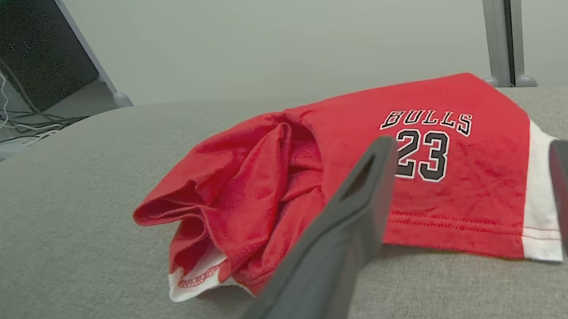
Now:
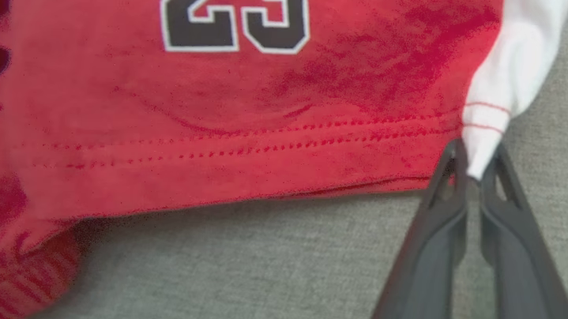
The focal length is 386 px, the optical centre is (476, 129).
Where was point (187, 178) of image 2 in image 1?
[395, 222]
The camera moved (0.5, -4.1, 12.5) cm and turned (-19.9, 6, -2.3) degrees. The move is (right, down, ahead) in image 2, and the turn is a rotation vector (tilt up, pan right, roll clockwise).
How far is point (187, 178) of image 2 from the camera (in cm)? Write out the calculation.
Same point in image 1: (395, 222)
Lens distortion: small
Without the rotation = (395, 222) rotated by (19.9, -6, 2.3) degrees = (352, 82)
Parallax in x = 352 − 187 = 165 px
Pixels from centre = 352 − 476 = -124 px
Depth = (focal length × move right − pixels from centre × move ahead) ÷ parallax = (386 × 0.5 − (-124) × 12.5) ÷ 165 = (193 − (-1550)) ÷ 165 = 1743 ÷ 165 = 10.6 cm
